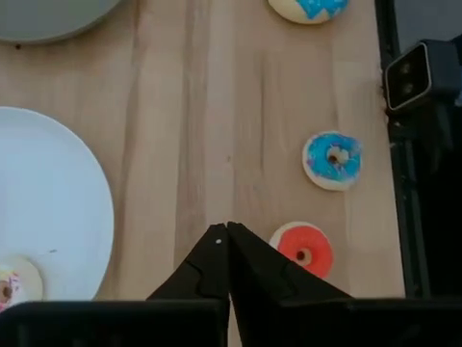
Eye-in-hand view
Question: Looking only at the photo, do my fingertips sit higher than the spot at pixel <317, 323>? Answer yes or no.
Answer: yes

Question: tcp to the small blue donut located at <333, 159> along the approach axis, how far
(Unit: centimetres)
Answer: roughly 14.9 centimetres

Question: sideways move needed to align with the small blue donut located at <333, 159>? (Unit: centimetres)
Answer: right 10.4 centimetres

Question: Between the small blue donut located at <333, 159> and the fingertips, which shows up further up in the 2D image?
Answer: the small blue donut located at <333, 159>

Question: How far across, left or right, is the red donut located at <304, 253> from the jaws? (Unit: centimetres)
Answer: right 7.7 centimetres

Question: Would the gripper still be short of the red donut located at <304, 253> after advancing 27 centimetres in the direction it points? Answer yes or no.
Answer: no

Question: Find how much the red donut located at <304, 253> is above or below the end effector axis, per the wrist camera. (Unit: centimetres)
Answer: down 8.6 centimetres

